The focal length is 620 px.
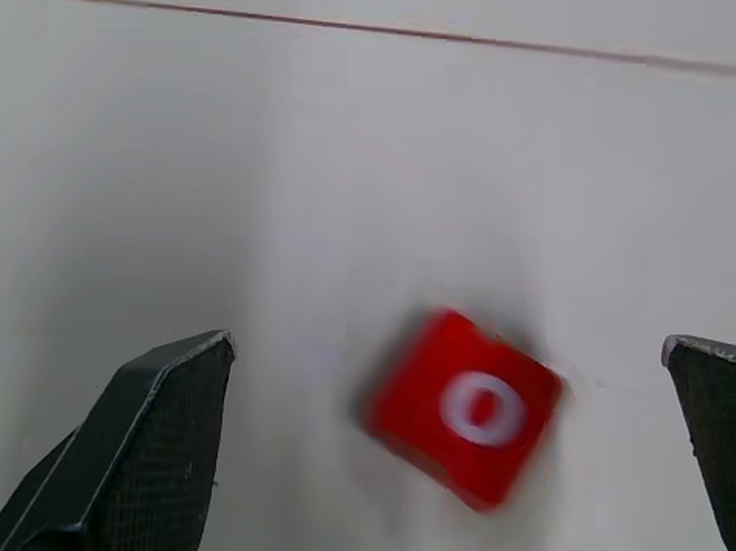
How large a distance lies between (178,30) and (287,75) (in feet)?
0.12

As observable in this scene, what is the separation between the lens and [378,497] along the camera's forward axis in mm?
130

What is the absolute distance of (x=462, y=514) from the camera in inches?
5.09

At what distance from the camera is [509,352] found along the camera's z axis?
5.12 inches

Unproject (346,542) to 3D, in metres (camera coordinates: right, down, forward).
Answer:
(-0.005, 0.056, 0.126)

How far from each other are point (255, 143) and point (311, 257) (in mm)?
38

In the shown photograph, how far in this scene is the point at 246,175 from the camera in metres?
0.17

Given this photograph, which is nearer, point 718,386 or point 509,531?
point 718,386

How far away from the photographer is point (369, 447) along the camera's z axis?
13.4 centimetres

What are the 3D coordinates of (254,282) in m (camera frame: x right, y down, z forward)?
(-0.028, 0.002, 0.150)

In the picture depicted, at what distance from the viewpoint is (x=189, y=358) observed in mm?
81

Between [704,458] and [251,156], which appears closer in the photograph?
[704,458]

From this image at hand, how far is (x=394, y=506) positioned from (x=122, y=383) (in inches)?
3.04

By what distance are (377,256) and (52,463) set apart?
10.4cm

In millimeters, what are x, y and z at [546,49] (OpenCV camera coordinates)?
(56, -71, 199)

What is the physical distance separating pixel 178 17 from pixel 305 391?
120mm

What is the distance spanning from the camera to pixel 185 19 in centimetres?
18.4

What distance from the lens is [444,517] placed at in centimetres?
12.9

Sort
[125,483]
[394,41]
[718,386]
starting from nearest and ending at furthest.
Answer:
[125,483] → [718,386] → [394,41]

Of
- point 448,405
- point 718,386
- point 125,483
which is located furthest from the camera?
point 448,405

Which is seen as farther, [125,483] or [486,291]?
[486,291]

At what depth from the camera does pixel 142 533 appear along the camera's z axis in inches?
2.51

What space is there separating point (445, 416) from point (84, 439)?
0.248ft
